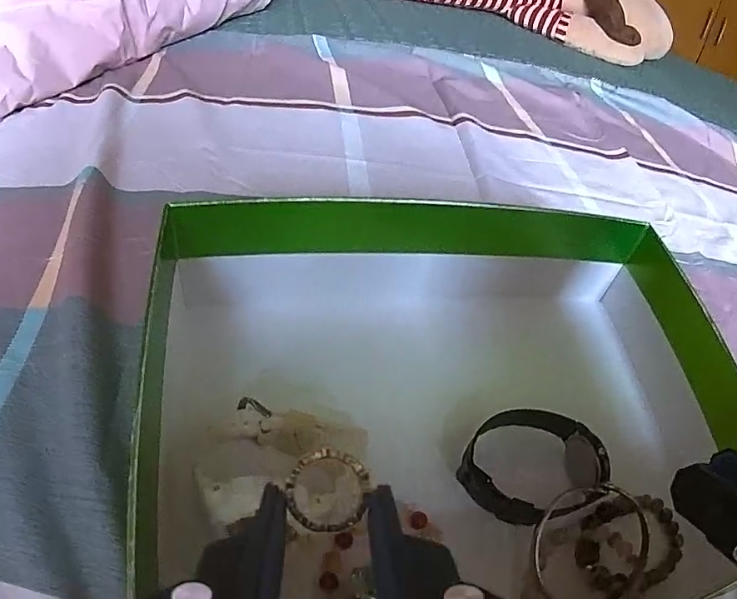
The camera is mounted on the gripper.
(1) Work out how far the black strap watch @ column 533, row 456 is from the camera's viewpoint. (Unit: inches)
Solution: 9.5 inches
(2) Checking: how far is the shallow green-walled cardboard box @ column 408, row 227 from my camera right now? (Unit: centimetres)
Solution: 25.3 centimetres
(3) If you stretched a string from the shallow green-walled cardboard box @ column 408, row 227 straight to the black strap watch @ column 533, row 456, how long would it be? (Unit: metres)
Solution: 0.130 metres
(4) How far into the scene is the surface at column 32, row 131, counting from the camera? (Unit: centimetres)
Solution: 38.1 centimetres
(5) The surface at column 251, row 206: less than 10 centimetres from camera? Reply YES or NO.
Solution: NO
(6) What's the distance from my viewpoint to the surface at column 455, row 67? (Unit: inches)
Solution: 22.8 inches
